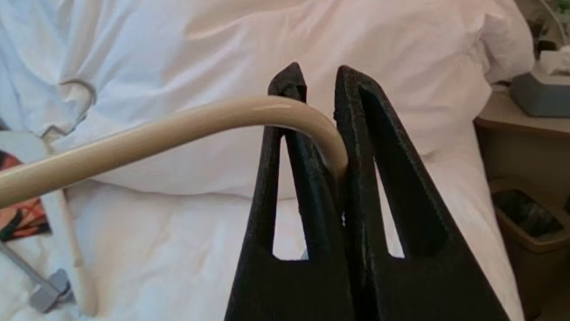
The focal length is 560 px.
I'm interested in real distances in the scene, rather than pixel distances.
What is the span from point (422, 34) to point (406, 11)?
0.139 ft

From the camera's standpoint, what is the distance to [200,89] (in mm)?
740

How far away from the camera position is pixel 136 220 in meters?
0.786

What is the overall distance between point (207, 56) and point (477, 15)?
452 millimetres

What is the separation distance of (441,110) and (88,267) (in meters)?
0.566

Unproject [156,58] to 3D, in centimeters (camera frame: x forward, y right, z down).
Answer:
(73.8, -17.0, -13.5)

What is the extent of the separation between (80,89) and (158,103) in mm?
122

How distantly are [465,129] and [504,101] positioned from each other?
30.5cm

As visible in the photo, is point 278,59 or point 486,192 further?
point 486,192

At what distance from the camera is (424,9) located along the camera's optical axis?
0.846 m

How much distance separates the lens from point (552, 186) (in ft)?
4.741

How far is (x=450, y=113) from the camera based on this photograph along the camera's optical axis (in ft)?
2.992

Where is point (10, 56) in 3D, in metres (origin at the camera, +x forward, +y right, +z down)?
(0.815, -0.402, -0.152)

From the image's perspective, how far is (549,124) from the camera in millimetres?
1260

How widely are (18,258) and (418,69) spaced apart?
609 millimetres

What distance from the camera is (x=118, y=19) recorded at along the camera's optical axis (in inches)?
29.92

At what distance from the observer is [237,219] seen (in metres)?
0.809

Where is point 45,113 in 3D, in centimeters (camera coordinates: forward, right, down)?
(77.9, -33.3, -6.6)

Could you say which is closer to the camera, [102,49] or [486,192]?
[102,49]

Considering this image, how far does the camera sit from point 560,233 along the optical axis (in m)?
1.313
